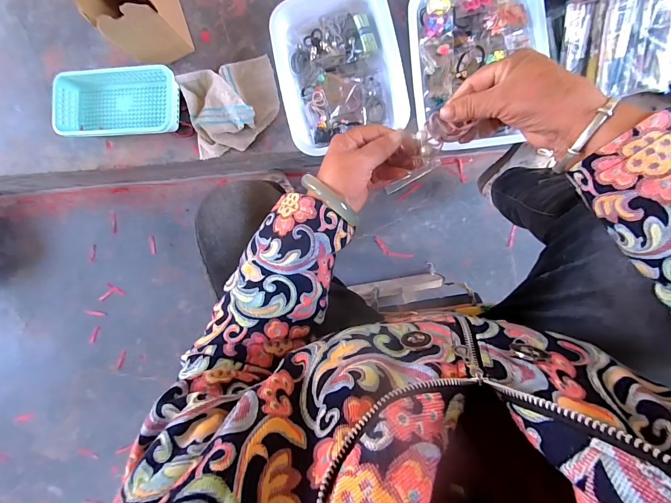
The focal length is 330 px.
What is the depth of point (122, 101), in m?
0.646
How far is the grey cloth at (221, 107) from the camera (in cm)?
65.4
